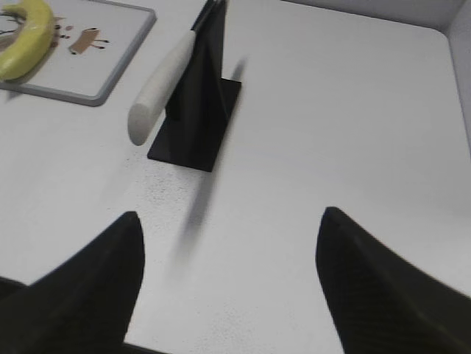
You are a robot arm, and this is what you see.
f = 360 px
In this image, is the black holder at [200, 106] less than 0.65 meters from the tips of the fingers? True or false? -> true
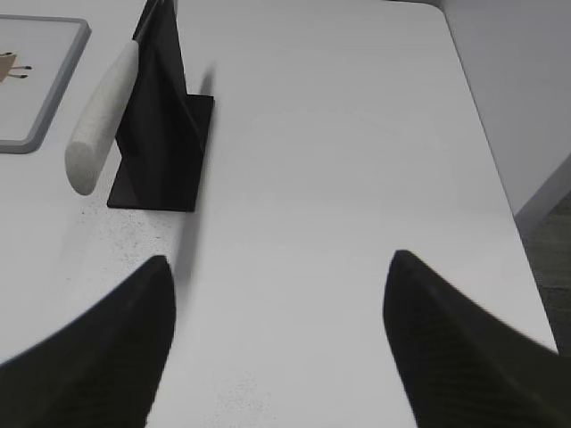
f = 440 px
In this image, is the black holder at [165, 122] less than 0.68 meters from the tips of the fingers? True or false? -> true
